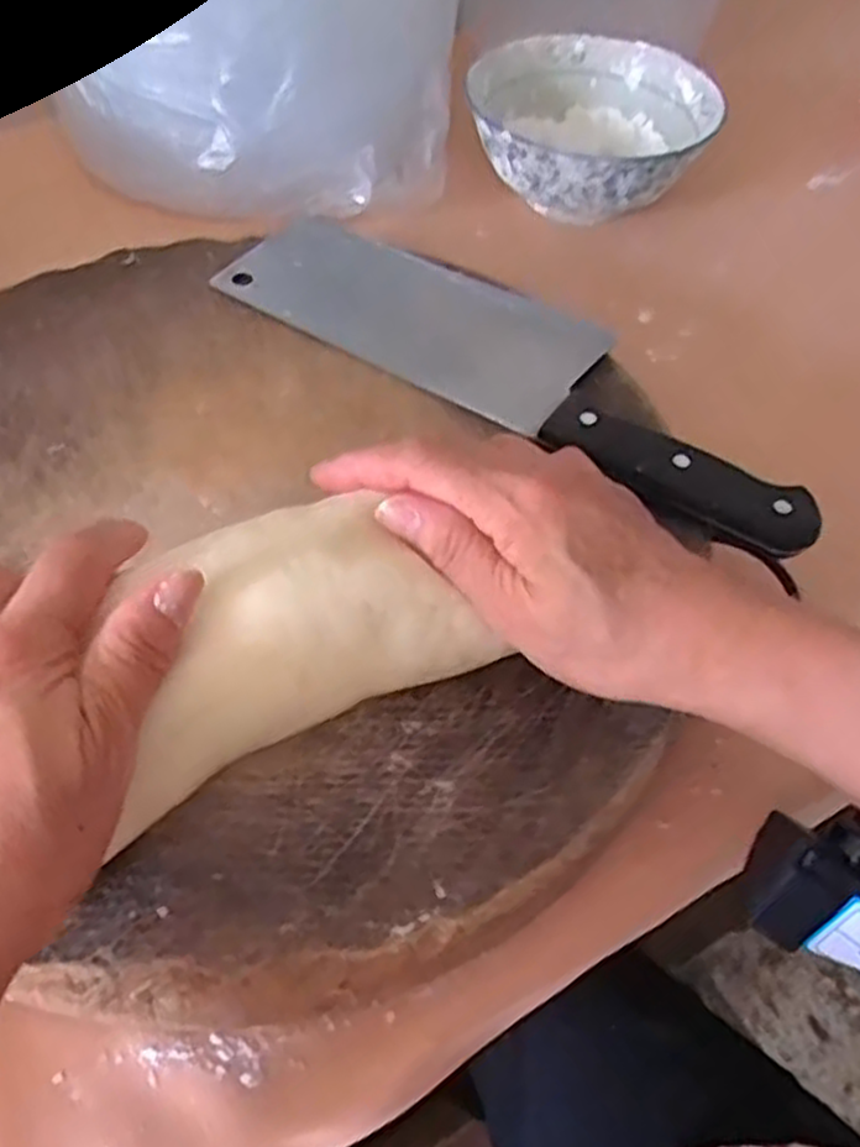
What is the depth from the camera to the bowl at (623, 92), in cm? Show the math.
Edges: (469, 107), (725, 107)
Real size parallel to the image plane: about 15.6 cm
Apparent size = 725 - 469 = 256 px
Focal length: about 910 px
Distance = focal length * real size / apparent size = 910 * 15.6 / 256 = 55.5 cm
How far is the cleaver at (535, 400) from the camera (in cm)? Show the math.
Edges: (259, 242), (819, 526)
Real size parallel to the image plane: about 27.8 cm
Apparent size = sqrt((819 - 259)^2 + (526 - 242)^2) = 628 px
Distance = focal length * real size / apparent size = 910 * 27.8 / 628 = 40.3 cm
